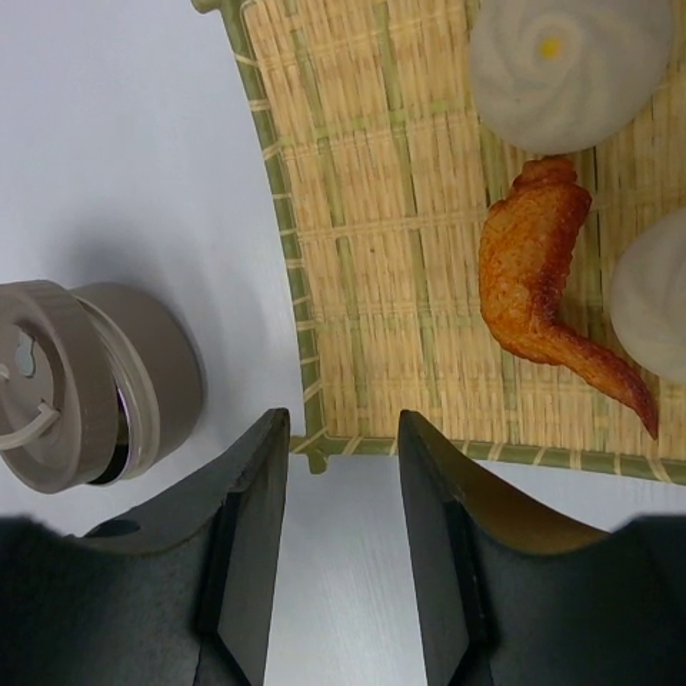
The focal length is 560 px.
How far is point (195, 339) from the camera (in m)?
0.322
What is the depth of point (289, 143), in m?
0.240
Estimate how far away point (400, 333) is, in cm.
24.9
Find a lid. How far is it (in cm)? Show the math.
Location: (43, 406)
Endpoints: (42, 282), (42, 492)
Size in the image = 492 − 282 = 210 px
Physical size ≈ 11.5 cm
Distance from the camera = focal length × physical size ÷ size in the image = 560 × 11.5 ÷ 210 = 30.7 cm
